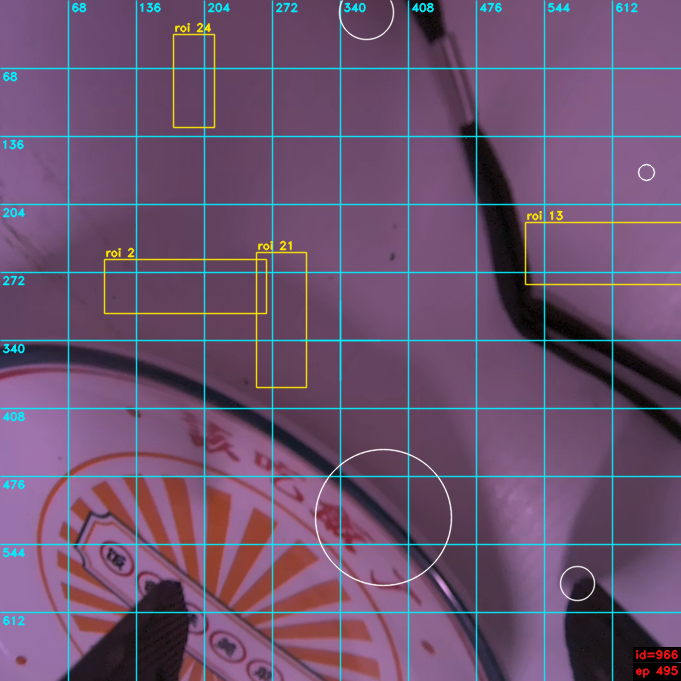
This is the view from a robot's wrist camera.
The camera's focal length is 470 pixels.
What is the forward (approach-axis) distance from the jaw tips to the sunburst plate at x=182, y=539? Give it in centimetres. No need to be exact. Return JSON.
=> {"result_cm": 2}
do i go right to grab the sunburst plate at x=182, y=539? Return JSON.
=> {"result": false}
